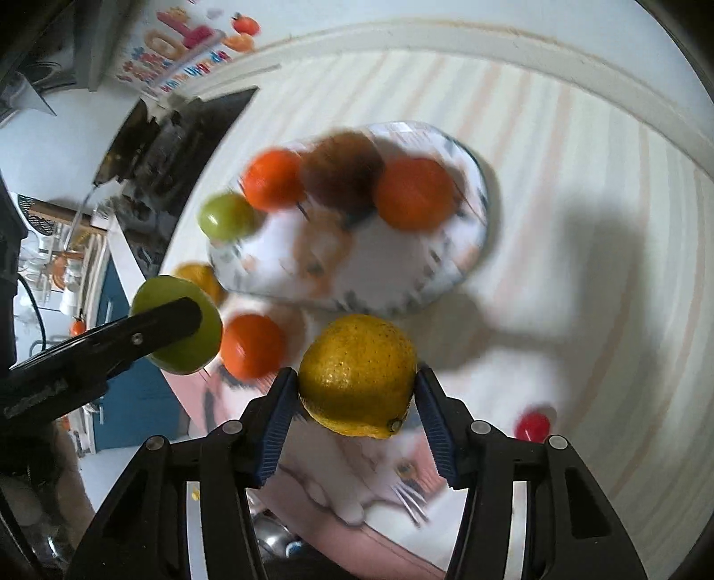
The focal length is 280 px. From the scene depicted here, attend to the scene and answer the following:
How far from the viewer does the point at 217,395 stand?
28.0cm

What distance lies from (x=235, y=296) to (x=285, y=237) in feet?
0.295

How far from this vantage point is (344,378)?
3.99 inches

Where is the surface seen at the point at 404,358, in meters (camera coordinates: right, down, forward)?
(0.020, 0.022, 0.109)

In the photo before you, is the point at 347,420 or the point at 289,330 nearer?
the point at 347,420

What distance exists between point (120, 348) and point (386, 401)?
0.354 feet

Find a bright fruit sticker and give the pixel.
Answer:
(178, 49)

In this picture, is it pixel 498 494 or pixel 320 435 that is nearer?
pixel 498 494

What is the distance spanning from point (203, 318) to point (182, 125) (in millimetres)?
577

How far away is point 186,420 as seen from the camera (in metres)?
1.455

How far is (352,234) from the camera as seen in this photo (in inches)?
8.70

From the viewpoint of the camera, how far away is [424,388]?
9.7cm

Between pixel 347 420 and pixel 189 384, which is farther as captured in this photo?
pixel 189 384

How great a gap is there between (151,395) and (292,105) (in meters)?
1.563

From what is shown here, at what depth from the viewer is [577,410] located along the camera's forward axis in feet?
0.443

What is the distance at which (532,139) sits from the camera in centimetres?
16.9

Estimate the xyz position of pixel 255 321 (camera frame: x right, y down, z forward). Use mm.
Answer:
(-83, 16, 218)

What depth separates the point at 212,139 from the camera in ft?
1.243
